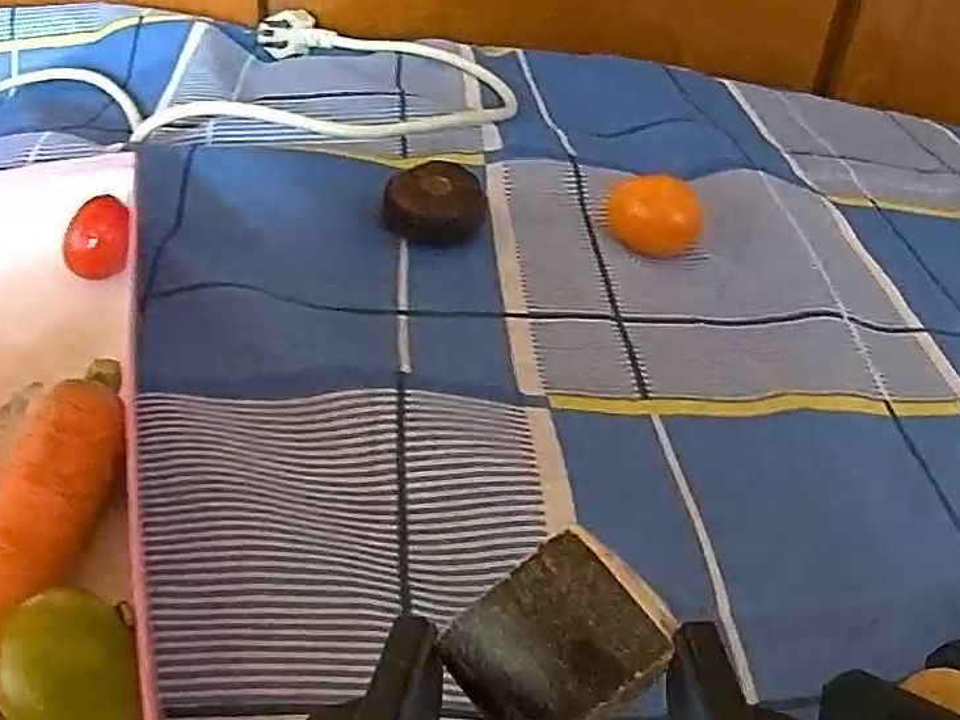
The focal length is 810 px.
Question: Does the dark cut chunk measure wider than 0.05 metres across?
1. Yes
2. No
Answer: 2

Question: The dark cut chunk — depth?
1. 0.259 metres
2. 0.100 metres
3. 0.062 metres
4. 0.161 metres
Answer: 2

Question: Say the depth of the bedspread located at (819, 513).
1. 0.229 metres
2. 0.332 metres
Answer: 1

